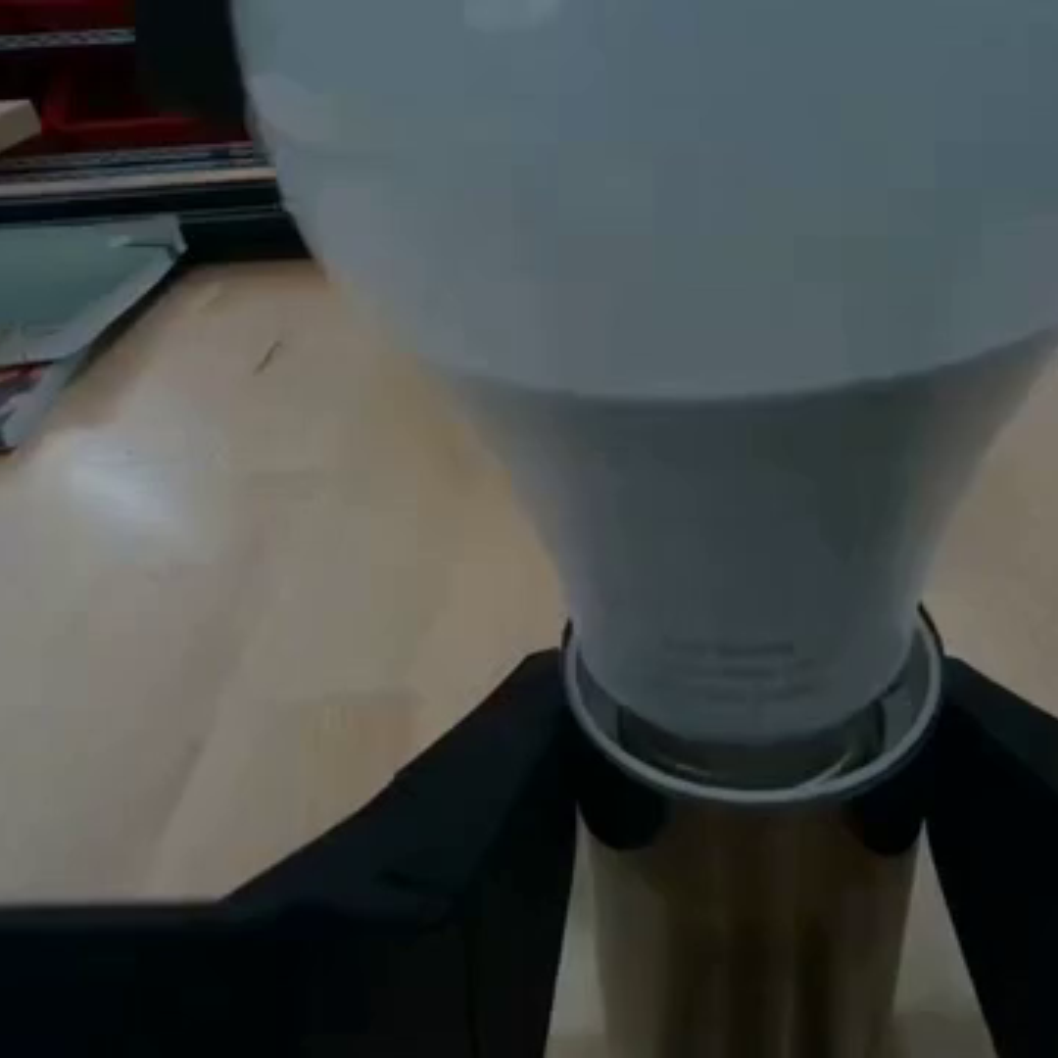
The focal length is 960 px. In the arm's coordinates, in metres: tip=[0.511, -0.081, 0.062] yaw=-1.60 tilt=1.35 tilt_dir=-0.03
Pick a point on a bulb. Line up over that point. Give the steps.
Bulb: at (733, 224)
Going straight down, the gripper lands at: (738, 1025)
Offset right in the picture ≈ -0.004 m
Offset up in the picture ≈ -0.028 m, ignoring height (the point only appears above the landing spot because of the viewpoint)
Picture right, in the arm's axes = (cos(yaw), sin(yaw)) = (cos(-1.60), sin(-1.60)) = (-0.029, -1.000)
Picture up, in the arm's axes = (-sin(yaw), cos(yaw)) = (1.000, -0.029)
Move = offset right × picture right + offset up × picture up = -0.004 × (-0.029, -1.000) + (-0.028) × (1.000, -0.029) = (-0.028, 0.005) m
Target = tip + move = (0.511, -0.081) + (-0.028, 0.005) = (0.483, -0.076) m
Length of the move = √((-0.028)² + 0.005²) = 0.028 m
Lined up before the move (within 0.02 m)? 0.028 ≥ 0.02, so no
